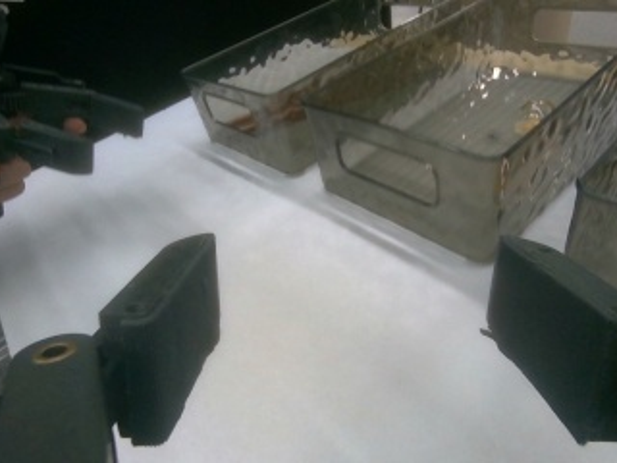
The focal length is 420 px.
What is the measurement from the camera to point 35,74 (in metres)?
0.32

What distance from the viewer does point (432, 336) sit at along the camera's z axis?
0.729ft

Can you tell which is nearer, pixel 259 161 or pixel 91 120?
pixel 91 120

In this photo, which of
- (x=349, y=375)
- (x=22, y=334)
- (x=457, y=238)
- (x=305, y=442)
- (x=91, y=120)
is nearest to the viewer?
(x=305, y=442)

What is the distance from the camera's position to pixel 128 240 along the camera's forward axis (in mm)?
350

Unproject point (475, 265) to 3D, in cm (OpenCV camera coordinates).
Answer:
(10.1, 2.0, 25.1)

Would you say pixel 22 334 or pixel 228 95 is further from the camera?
pixel 228 95

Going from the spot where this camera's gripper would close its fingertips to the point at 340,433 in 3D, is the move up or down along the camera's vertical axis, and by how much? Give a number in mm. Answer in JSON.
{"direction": "down", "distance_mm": 88}

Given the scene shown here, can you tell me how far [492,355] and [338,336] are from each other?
80 millimetres

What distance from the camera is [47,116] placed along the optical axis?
1.009 feet

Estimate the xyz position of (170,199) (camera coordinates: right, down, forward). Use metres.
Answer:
(-0.125, -0.029, 0.383)

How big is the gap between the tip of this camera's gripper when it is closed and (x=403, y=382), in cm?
12.2

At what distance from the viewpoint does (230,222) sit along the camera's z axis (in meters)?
0.34

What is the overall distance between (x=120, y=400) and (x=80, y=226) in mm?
363

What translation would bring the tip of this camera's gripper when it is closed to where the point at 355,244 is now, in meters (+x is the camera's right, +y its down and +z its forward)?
(0.022, 0.002, 0.176)

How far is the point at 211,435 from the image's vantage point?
0.683 ft

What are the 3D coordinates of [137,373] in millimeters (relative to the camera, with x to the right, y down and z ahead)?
(-27, 22, 66)

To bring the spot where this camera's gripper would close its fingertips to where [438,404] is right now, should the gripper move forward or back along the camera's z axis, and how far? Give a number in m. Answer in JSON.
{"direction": "forward", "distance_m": 0.083}

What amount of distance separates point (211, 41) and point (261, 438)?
60.0 centimetres

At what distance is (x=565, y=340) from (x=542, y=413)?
0.14 m

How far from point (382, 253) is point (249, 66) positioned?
0.29 m

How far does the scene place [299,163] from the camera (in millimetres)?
362

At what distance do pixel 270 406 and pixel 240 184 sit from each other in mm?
216

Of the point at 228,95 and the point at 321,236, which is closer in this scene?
the point at 321,236

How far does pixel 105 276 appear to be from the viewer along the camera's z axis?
1.048 feet

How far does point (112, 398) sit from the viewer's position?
0.214 feet

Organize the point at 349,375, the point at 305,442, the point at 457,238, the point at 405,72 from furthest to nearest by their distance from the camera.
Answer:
the point at 405,72, the point at 457,238, the point at 349,375, the point at 305,442
